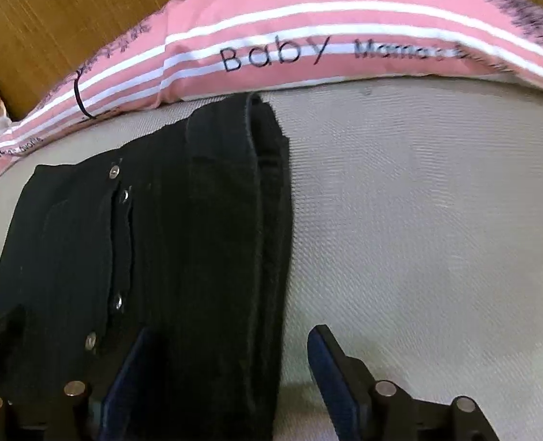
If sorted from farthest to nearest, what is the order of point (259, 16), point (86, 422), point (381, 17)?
point (259, 16) → point (381, 17) → point (86, 422)

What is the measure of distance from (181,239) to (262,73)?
180mm

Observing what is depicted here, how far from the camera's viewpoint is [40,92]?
464mm

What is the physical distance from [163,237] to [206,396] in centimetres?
7.8

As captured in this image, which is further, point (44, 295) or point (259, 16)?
point (259, 16)

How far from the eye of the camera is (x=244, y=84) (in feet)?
0.836

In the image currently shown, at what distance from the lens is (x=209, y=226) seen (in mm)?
130

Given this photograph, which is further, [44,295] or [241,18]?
[241,18]

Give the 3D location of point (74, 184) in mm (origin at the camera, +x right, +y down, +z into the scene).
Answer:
(-152, -32, 196)

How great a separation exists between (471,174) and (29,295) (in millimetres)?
329

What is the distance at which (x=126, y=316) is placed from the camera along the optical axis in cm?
13.0

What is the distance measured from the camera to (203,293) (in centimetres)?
12.2

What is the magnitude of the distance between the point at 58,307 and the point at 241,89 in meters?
0.237

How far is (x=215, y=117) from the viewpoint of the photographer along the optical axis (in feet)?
0.459

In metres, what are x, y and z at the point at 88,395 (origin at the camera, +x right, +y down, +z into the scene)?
(-0.050, 0.049, 0.061)

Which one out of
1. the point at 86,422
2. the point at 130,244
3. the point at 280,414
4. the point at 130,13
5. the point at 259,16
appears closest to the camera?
the point at 86,422

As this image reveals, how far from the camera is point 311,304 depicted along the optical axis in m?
0.148

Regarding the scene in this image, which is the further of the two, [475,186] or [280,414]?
[475,186]

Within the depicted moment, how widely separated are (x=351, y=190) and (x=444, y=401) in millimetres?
131

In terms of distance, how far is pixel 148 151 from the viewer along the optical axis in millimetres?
167

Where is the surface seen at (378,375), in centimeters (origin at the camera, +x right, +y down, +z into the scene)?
(5.3, 7.0, 12.0)

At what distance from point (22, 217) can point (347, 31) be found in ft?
1.070

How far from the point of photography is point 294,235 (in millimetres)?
173
